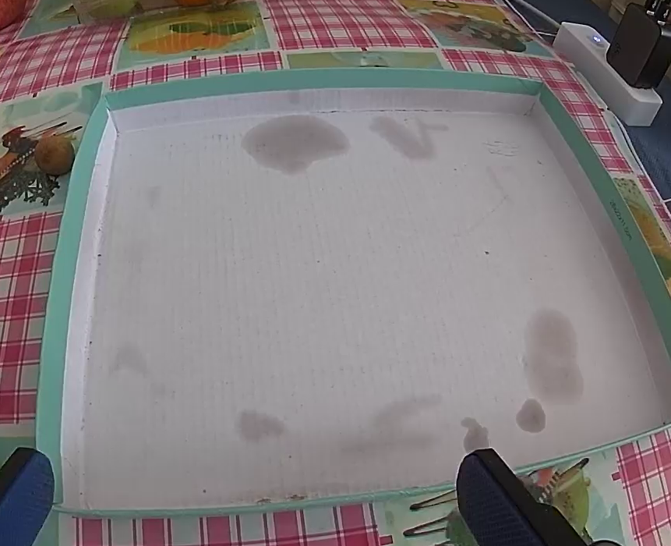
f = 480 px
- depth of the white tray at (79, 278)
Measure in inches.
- 8.0in or so.
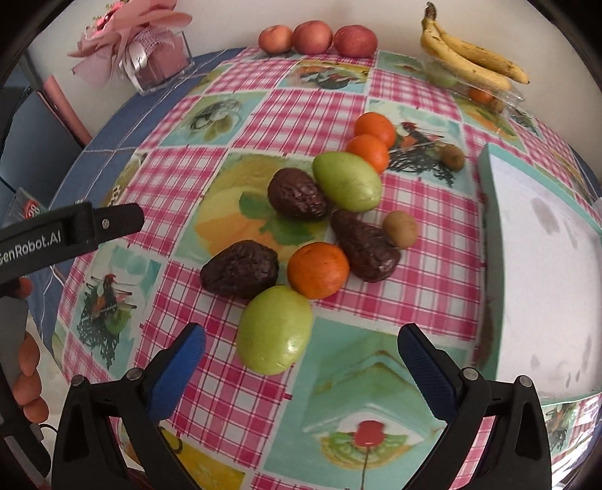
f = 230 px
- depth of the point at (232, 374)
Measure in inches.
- 5.3in or so.
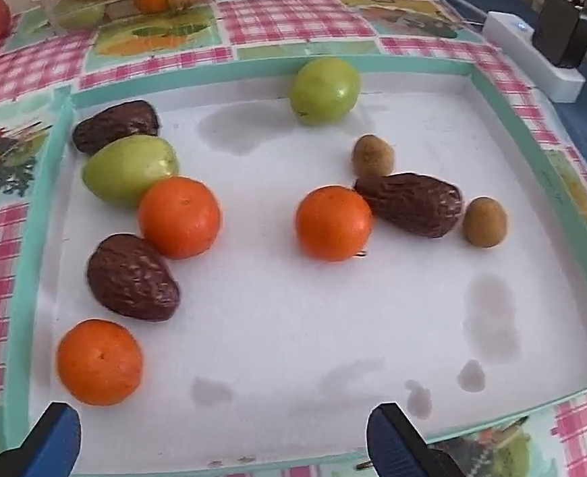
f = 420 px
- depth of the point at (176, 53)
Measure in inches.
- 11.9in or so.
